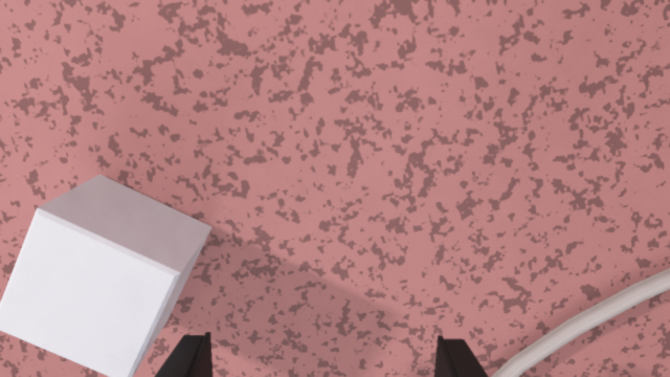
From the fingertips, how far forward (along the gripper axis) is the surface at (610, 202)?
0.037m more.

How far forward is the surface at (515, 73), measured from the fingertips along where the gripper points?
That'd be 0.039m.

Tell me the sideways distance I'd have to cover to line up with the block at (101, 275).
0.053m to the left.

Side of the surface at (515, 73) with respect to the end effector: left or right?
For the surface at (515, 73), it's right.

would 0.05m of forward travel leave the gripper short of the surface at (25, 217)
no

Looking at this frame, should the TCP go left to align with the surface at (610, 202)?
no

